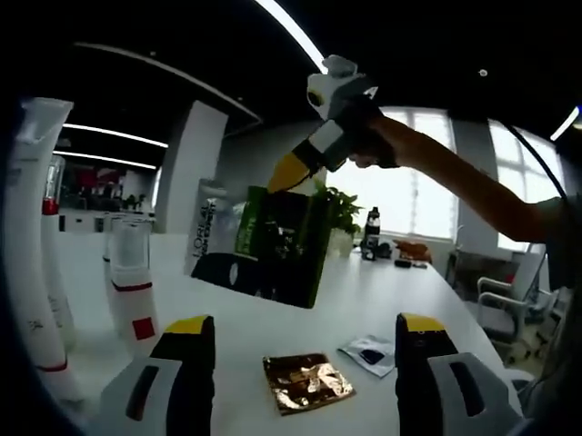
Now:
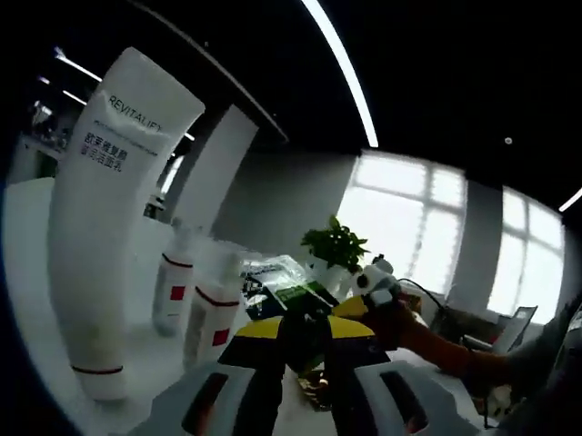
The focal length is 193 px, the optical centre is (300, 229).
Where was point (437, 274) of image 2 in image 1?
[442, 219]
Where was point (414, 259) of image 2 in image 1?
[413, 207]
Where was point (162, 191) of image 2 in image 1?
[152, 205]
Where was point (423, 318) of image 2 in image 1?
[435, 267]
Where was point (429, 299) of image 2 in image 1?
[437, 246]
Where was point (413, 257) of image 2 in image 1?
[412, 205]
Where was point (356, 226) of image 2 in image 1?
[349, 187]
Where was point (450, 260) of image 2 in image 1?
[451, 202]
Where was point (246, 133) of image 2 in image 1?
[217, 124]
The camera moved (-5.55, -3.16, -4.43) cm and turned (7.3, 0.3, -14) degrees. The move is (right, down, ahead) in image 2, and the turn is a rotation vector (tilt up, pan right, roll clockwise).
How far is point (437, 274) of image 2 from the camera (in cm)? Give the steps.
Match in image 1: (442, 219)
Lens distortion: too large to triangulate
Depth by eye: about 183.5 cm
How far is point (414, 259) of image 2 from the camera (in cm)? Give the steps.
Match in image 1: (413, 207)
Lens distortion: too large to triangulate
Depth by eye: about 202.5 cm
